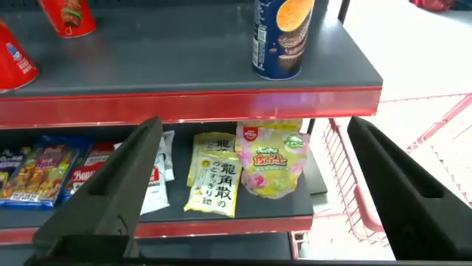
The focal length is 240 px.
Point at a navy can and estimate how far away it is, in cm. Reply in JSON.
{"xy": [282, 15], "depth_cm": 24.7}
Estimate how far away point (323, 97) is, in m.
0.310
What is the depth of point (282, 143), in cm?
55.6
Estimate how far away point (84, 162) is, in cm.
72.6
